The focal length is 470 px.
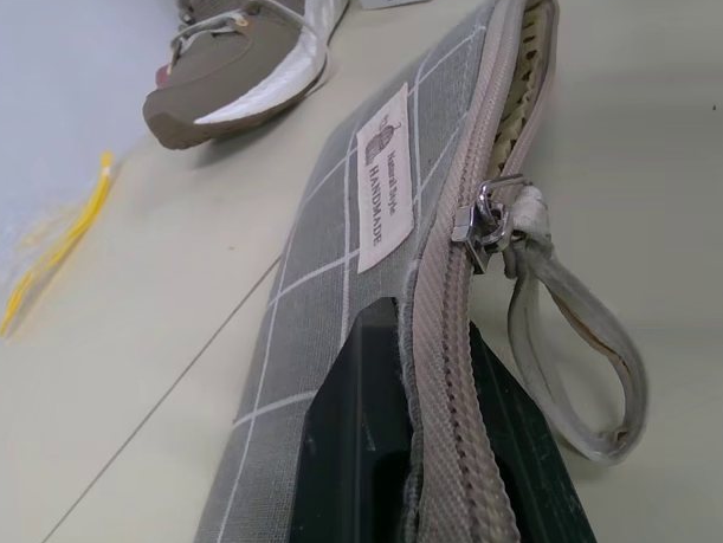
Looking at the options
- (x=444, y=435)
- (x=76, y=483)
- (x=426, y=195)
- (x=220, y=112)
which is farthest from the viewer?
(x=220, y=112)

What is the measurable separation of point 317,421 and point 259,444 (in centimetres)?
6.7

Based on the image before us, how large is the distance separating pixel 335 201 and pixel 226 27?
0.787ft

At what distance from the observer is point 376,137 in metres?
0.145

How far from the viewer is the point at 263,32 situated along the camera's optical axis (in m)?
0.317

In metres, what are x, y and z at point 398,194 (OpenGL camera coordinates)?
(0.009, 0.020, -0.120)

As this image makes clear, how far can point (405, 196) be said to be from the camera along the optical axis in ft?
0.383

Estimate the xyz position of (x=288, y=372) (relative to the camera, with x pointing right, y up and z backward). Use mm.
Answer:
(-21, -29, -132)

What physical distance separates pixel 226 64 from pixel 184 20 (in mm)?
89

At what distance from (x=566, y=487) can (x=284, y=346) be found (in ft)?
0.321

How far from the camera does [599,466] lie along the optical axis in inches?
3.56

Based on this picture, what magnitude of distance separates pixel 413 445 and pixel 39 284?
39.5 cm

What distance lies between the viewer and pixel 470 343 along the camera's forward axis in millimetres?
69

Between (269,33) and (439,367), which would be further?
(269,33)

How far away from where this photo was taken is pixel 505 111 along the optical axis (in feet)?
0.339

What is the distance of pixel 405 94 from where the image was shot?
14.0cm

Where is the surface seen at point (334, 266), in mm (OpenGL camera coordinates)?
(-8, 1, -135)

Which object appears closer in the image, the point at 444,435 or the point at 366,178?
the point at 444,435

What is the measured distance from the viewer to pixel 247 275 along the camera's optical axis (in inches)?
8.51

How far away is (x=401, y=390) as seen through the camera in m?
0.065

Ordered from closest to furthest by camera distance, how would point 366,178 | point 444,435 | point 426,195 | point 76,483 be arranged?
point 444,435 < point 426,195 < point 366,178 < point 76,483

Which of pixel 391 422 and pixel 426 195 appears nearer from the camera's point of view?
pixel 391 422

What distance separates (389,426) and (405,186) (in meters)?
0.072
